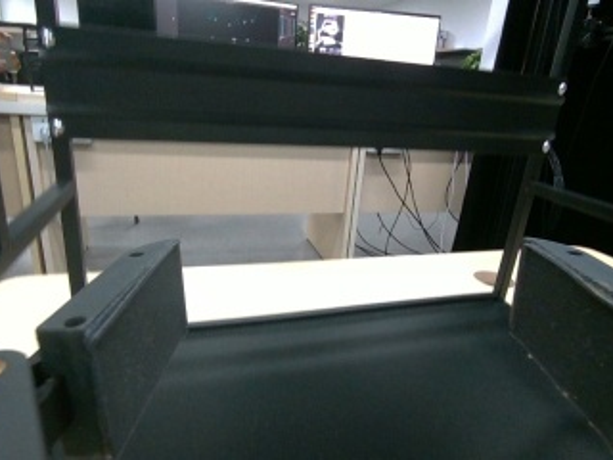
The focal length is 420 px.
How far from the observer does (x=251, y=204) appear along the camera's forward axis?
5.024 feet

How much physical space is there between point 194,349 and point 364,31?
5.571 feet

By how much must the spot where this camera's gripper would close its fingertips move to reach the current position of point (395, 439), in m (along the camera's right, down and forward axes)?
(0.035, 0.103, 0.105)

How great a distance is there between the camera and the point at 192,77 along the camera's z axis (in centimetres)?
23.0

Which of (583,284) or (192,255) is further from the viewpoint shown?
(192,255)

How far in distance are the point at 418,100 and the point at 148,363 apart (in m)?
0.243

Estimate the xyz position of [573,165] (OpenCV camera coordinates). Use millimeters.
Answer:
(782, -188, 1192)

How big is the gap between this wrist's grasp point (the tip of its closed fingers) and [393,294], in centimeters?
28.8

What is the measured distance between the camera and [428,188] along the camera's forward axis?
1.664m

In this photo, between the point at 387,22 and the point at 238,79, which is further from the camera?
the point at 387,22

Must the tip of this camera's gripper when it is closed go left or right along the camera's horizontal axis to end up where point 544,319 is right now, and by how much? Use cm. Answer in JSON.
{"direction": "right", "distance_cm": 4.2}

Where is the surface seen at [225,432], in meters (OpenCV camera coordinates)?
(-0.042, 0.105, 0.215)

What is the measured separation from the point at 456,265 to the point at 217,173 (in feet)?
3.704

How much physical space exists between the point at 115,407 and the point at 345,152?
1506 millimetres

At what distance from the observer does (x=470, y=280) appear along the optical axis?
0.431 metres

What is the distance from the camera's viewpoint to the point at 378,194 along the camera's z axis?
162.6cm

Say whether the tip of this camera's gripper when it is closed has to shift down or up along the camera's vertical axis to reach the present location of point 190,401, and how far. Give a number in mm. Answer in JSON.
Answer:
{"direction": "down", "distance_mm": 87}

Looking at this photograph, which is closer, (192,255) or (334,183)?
(334,183)

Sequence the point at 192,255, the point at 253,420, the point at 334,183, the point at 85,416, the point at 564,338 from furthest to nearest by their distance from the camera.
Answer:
the point at 192,255, the point at 334,183, the point at 253,420, the point at 564,338, the point at 85,416

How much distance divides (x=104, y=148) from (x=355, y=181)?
0.868 m

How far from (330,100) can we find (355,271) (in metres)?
0.219

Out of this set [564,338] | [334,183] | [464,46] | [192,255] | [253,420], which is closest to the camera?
[564,338]

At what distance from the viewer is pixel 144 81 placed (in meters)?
0.224

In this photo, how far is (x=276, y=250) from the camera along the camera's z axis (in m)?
2.260

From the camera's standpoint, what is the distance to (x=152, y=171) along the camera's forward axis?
4.652ft

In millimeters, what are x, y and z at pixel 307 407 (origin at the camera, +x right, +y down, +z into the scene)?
(1, 100, 234)

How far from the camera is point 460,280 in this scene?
1.406ft
